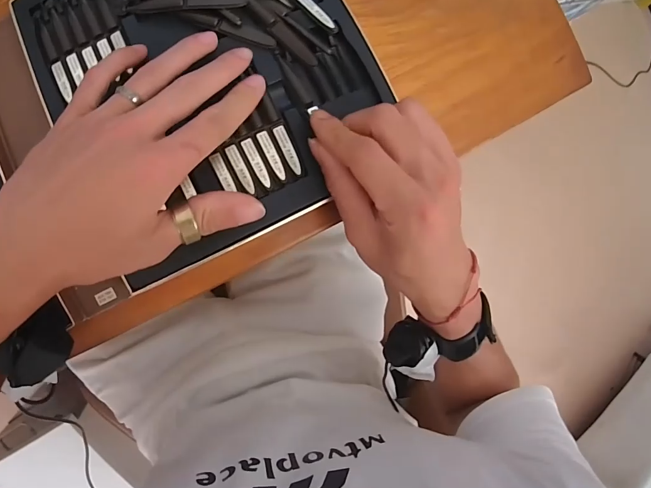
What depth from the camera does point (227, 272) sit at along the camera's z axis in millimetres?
256

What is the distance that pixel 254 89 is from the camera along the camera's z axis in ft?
0.704

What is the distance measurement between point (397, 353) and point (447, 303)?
0.066 metres

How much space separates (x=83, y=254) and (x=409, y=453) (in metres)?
0.254

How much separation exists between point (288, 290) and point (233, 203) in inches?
10.33

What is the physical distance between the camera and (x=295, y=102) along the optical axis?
0.245 metres

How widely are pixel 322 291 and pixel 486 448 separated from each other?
0.267 metres

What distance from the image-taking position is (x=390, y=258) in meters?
0.231

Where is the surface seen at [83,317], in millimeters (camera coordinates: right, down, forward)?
(-168, 53, 228)

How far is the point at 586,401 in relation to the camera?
56.11 inches

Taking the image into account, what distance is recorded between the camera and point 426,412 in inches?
17.22

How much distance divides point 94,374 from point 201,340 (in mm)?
168

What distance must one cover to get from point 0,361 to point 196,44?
0.732 ft

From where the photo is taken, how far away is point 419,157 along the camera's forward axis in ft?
0.692

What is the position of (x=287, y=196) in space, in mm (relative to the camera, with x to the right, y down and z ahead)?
(-24, -31, 247)

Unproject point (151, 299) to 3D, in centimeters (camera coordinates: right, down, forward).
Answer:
(-11.7, 3.9, 24.2)

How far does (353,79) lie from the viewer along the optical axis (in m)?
0.262

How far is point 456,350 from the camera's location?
1.010ft
